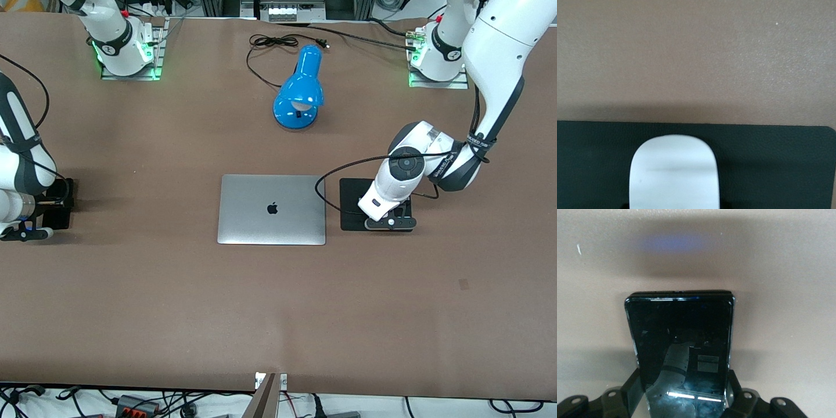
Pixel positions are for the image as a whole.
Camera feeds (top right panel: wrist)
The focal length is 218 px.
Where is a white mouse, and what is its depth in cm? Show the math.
Pixel: (674, 189)
Endpoints: (629, 198), (719, 198)
Size in the image = 719 - 629 = 90 px
True size ≈ 5.8 cm
Distance from the camera = focal length × true size / size in the image = 218 × 5.8 / 90 = 14.0 cm
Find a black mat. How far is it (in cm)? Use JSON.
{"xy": [790, 167], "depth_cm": 15.0}
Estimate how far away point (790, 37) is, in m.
0.14
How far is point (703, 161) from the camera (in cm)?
13.8
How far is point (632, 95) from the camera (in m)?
0.15
